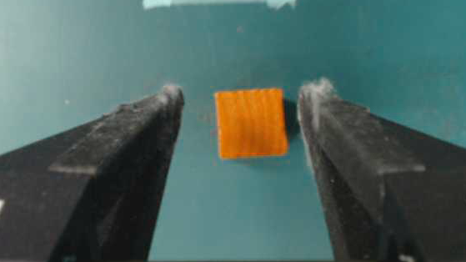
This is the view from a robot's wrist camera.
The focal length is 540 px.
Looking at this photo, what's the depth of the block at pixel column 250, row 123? 0.192 m.
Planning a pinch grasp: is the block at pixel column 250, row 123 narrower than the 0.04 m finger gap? Yep.
